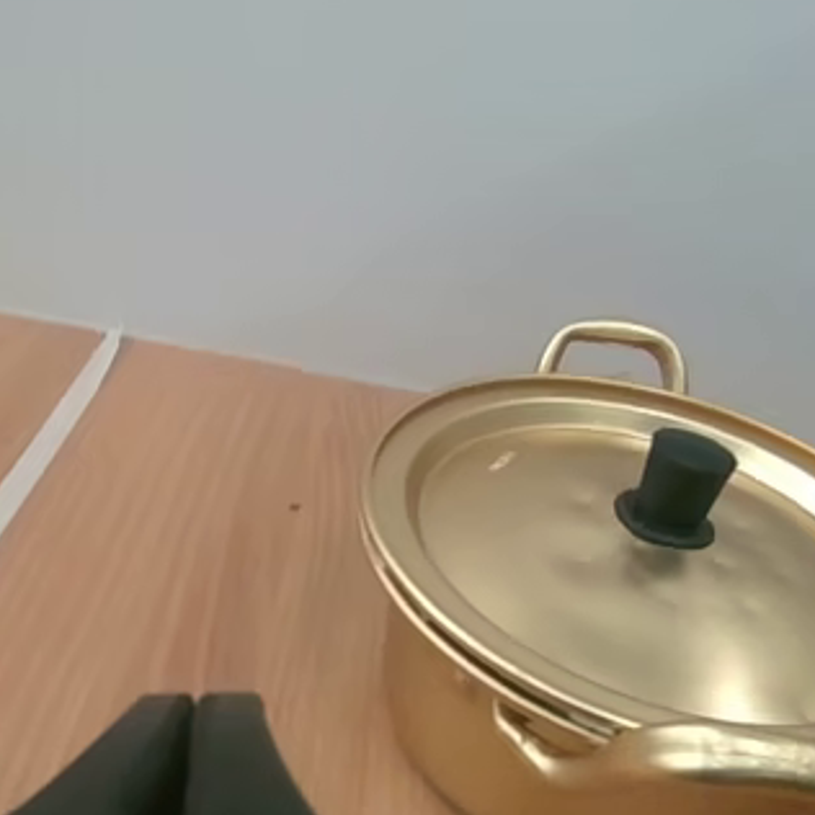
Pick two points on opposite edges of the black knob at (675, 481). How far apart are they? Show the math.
Real size ~ 3.2 cm
Endpoints: (657, 545), (691, 431)
Size in the image = sqrt((691 - 657)**2 + (545 - 431)**2) = 119 px
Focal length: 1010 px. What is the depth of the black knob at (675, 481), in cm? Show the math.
Depth = focal length * real size / size in the image = 1010 * 3.2 / 119 = 27.2 cm
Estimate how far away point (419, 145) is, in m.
0.43
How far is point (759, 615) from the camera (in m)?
0.25
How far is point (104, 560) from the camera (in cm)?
35.3
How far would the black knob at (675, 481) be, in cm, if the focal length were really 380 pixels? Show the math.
Depth = focal length * real size / size in the image = 380 * 3.2 / 119 = 10.2 cm
